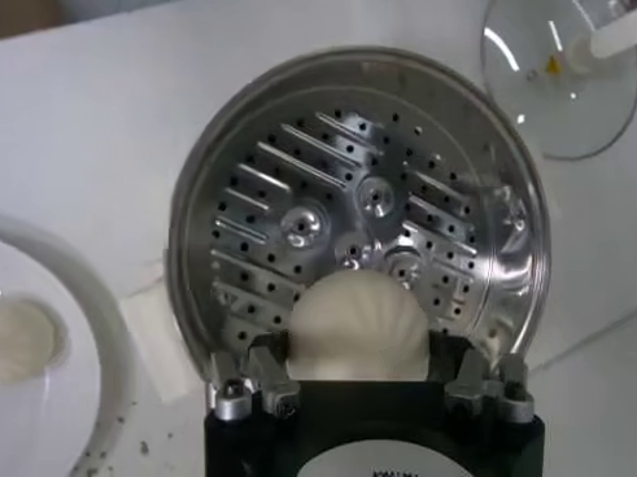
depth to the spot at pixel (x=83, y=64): 18.2 inches.
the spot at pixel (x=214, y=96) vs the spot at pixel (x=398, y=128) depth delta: 4.4 inches.
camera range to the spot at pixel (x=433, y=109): 14.7 inches.
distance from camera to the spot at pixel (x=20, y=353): 17.2 inches.
